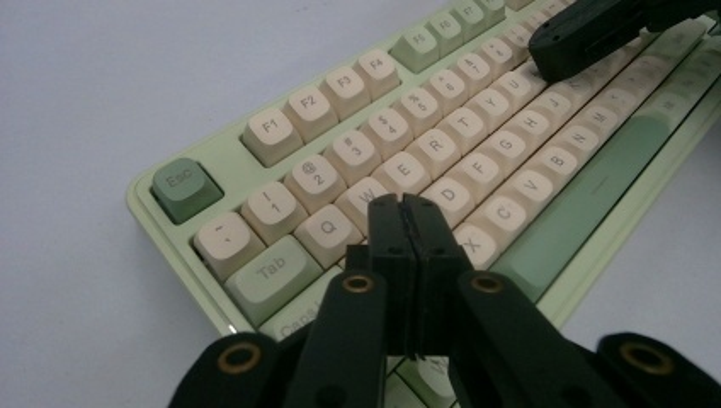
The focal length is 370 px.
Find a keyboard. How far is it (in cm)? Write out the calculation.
Pixel: (434, 119)
Opposite edges: (133, 182), (687, 152)
Span in the image = sqrt((687 - 133)^2 + (182 - 152)^2) = 555 px
Real span: about 23.6 cm
Distance from the camera = focal length * real span / span in the image = 370 * 23.6 / 555 = 15.7 cm
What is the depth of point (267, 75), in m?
0.213
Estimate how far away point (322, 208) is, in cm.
13.4
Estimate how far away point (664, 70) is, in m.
0.186
